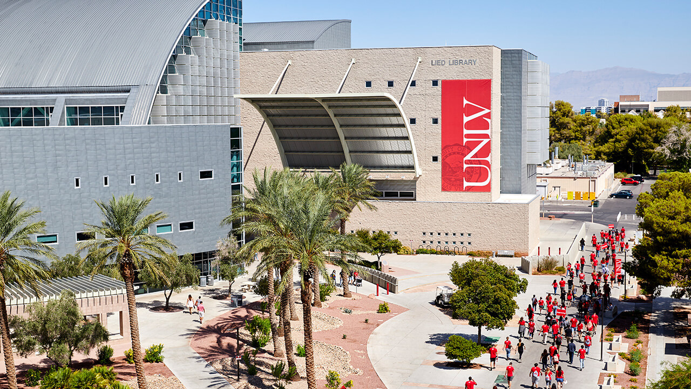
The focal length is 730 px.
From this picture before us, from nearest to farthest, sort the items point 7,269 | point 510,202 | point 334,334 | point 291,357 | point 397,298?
point 7,269 < point 291,357 < point 334,334 < point 397,298 < point 510,202

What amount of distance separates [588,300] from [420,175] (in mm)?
24113

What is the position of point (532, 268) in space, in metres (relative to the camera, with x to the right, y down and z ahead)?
(14.69, 5.84, 57.81)

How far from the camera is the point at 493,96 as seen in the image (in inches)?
2511

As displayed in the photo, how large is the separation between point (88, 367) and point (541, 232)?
2050 inches

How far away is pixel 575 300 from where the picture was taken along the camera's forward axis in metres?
49.2

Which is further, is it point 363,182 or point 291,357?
point 363,182

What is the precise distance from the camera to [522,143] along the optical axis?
230 ft

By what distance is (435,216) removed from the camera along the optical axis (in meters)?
65.8

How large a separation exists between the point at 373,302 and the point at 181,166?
17.3m

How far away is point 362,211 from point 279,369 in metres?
34.4

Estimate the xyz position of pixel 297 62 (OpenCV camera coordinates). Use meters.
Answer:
(-4.47, -12.16, 67.94)

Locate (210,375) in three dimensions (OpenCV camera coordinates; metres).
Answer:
(-6.50, 8.72, 35.44)

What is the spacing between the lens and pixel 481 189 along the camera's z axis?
64938mm

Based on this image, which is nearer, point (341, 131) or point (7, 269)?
point (7, 269)

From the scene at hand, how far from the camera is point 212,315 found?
4625cm

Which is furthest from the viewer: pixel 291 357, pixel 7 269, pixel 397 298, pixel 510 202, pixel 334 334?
pixel 510 202

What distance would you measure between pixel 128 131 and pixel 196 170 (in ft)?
19.9

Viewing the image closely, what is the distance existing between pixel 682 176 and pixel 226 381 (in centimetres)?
3368

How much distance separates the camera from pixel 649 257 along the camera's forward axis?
43.4m

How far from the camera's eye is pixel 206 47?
201 feet

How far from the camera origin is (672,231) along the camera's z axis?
137 ft

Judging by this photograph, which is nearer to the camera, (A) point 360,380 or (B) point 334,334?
(A) point 360,380
